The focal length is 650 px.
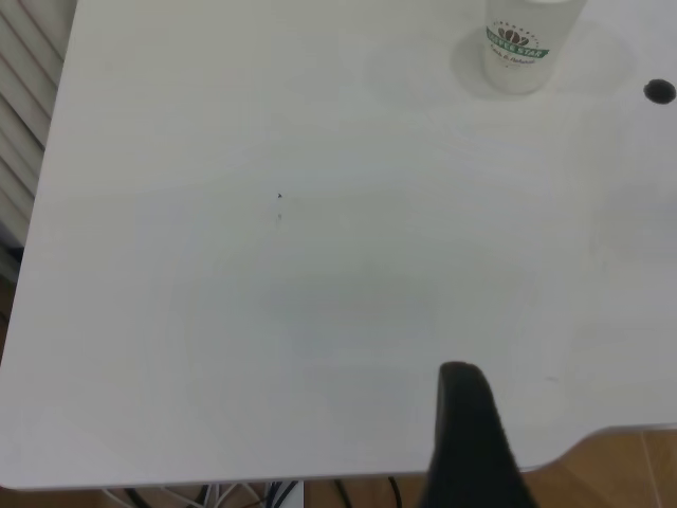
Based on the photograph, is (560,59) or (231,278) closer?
(231,278)

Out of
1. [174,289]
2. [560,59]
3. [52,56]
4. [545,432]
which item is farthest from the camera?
[52,56]

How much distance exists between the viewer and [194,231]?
553 millimetres

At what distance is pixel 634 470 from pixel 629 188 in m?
0.806

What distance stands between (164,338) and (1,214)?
0.568 m

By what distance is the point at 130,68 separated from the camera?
0.634 m

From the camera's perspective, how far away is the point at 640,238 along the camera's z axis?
523mm

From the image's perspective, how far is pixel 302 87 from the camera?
61.1 cm

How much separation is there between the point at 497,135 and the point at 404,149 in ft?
0.271

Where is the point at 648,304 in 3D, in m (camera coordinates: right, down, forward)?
(0.232, 0.032, 0.500)

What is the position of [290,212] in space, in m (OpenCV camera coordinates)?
(-0.048, -0.043, 0.554)

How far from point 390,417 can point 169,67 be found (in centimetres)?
39.7

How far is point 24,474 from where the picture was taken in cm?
47.6

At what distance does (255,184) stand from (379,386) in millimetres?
210

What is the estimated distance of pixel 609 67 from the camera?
59.8 centimetres

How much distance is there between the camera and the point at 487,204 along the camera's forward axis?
0.546 meters

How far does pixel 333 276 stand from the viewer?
0.526 metres

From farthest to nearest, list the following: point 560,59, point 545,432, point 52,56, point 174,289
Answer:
1. point 52,56
2. point 560,59
3. point 174,289
4. point 545,432

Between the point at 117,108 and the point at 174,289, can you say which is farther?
the point at 117,108

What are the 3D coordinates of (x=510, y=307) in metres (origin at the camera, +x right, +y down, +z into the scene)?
(0.128, 0.036, 0.506)

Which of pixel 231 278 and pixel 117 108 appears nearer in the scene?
pixel 231 278

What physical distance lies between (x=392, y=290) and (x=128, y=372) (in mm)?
215

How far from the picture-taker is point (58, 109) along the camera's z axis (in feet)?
2.026
